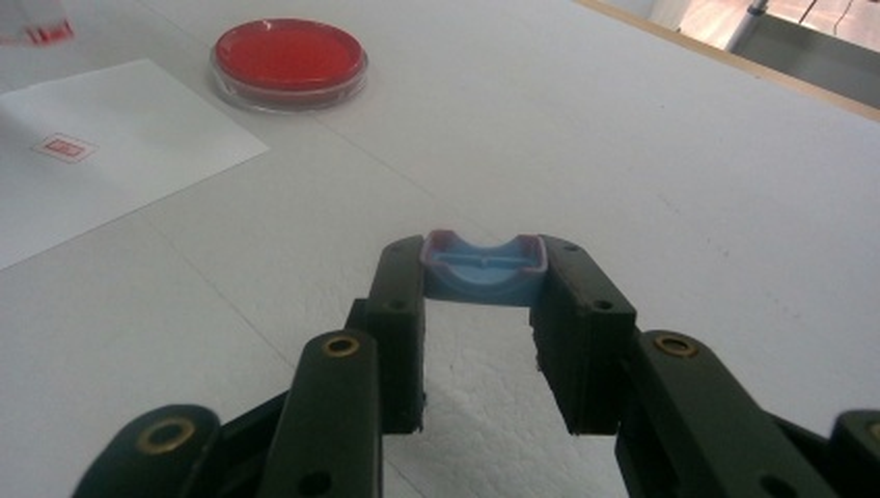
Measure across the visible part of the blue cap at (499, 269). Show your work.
True size ≈ 2.3 cm
Opposite edges: (423, 266), (544, 271)
Apparent size = √((544 − 423)² + (271 − 266)²) = 121 px
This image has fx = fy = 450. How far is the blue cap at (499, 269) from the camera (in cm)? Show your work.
Distance from the camera = focal length × true size ÷ apparent size = 450 × 2.3 ÷ 121 = 8.6 cm
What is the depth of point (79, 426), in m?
0.12
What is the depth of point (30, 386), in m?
0.12
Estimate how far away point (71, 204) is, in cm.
16.6
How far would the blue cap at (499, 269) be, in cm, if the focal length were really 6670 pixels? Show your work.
Distance from the camera = focal length × true size ÷ apparent size = 6670 × 2.3 ÷ 121 = 126.8 cm
